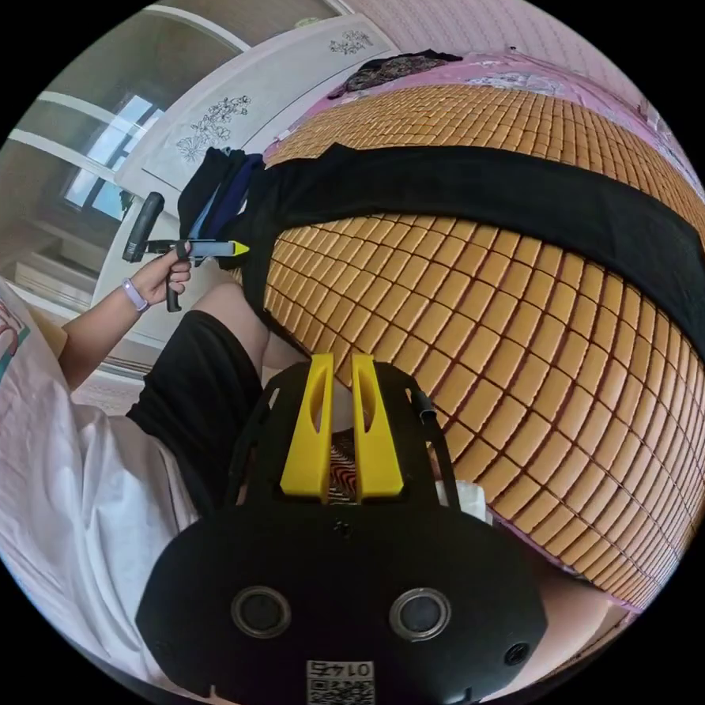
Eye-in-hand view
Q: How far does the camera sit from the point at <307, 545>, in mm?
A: Close to 39 millimetres.
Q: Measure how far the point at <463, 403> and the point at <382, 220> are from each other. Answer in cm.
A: It comes to 25.0 centimetres.
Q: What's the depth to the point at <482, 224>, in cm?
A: 20.2 centimetres or so.
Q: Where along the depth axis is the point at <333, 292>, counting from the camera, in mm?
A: I'd say 275 millimetres.
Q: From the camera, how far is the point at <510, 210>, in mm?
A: 182 millimetres, roughly.
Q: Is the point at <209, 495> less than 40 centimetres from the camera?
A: yes
